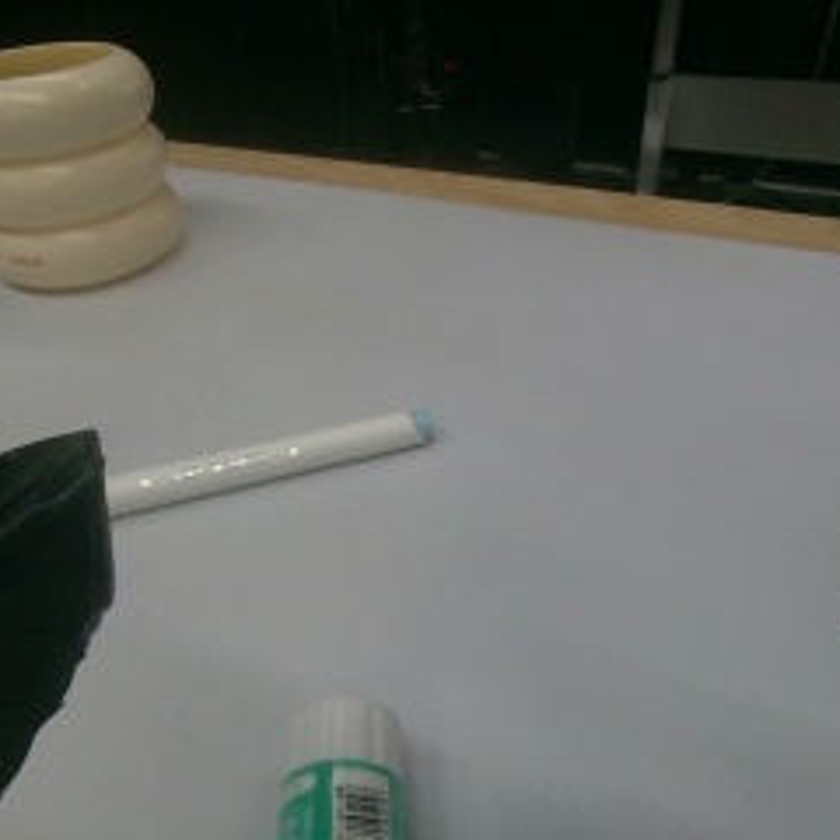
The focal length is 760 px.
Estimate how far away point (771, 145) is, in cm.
152.4
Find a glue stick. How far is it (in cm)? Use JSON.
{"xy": [344, 775], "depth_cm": 14.5}
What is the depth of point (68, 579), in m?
0.072
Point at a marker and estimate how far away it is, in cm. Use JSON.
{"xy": [239, 467], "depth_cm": 24.7}
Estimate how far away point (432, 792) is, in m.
0.167
